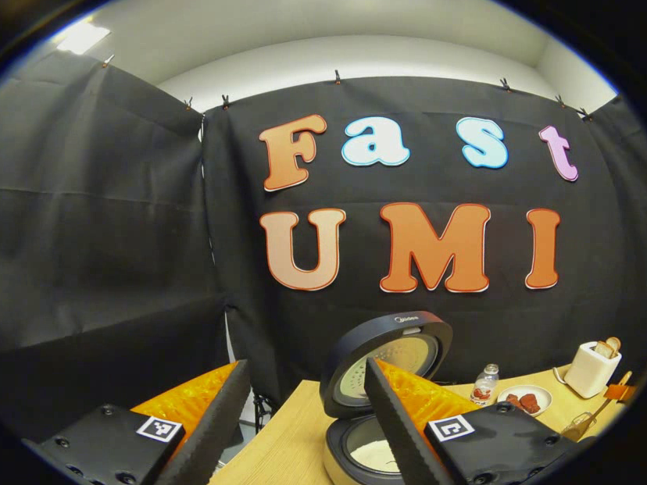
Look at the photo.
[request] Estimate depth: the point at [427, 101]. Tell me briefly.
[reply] Looks like 72.6cm.
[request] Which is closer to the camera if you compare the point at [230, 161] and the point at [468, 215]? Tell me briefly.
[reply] The point at [468, 215] is closer to the camera.
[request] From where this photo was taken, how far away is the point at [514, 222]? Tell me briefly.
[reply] That's 64.1cm.
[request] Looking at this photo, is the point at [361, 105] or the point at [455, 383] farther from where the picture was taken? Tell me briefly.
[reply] The point at [361, 105] is further.
